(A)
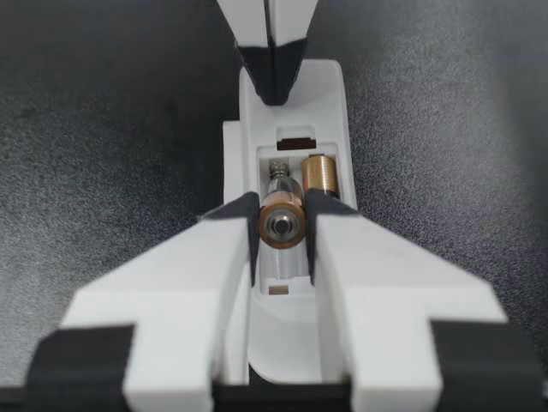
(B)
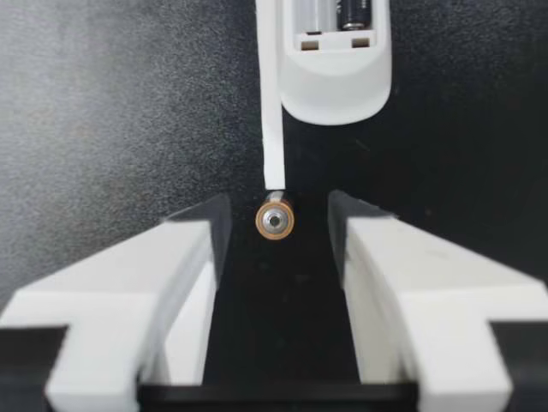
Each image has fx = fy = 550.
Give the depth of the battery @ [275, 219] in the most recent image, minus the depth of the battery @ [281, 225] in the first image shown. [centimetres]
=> 7.8 centimeters
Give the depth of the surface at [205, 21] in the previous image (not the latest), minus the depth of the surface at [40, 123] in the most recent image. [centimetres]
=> 3.7 centimeters
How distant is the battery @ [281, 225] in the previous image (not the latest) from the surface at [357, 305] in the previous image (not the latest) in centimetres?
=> Roughly 6.0 centimeters
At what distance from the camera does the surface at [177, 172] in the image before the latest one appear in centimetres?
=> Roughly 24.2 centimeters
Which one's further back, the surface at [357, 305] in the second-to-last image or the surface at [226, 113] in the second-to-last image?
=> The surface at [226, 113] in the second-to-last image
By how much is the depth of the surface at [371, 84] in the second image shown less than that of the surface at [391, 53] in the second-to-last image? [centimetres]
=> 5.0 centimeters
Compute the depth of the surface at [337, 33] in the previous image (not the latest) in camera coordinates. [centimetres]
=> Roughly 27.6 centimeters
